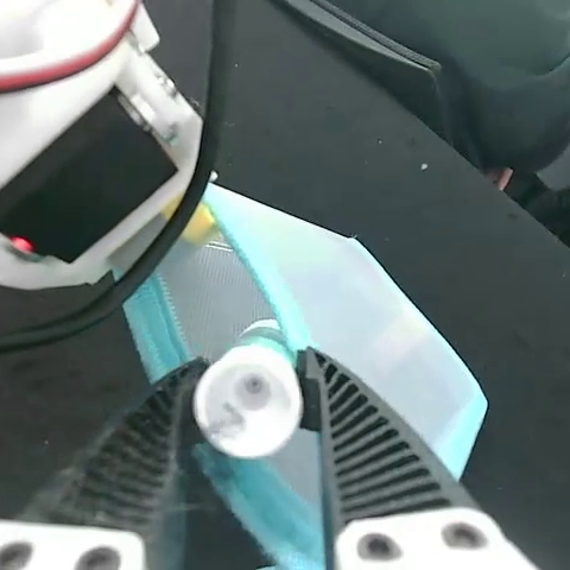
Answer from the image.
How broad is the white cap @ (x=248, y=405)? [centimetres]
2.2 centimetres

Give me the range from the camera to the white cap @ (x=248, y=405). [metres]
0.115 metres

